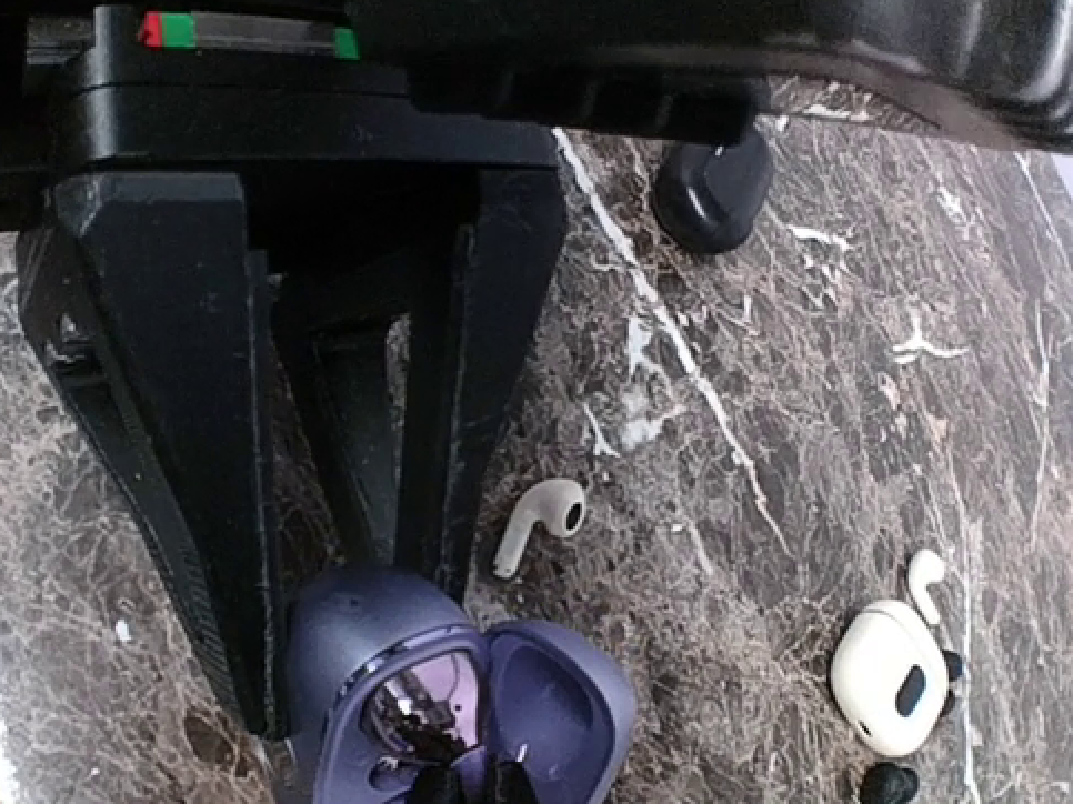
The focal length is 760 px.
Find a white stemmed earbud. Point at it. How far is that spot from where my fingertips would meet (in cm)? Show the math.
Where the fingertips would meet: pixel (468, 795), depth ≈ 9.4 cm
White stemmed earbud: pixel (554, 505), depth ≈ 19.4 cm
Forward = object depth − fingertip depth = 19.4 − 9.4 = 10.0 cm
Right of the fingertips ≈ 2.3 cm
Down from the fingertips ≈ -2.7 cm
Total distance = √(forward² + right² + down²) = √(10.0² + 2.3² + (-2.7)²) = 10.6 cm
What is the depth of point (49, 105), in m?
0.075
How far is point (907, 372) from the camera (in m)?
0.290
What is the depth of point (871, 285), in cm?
29.7
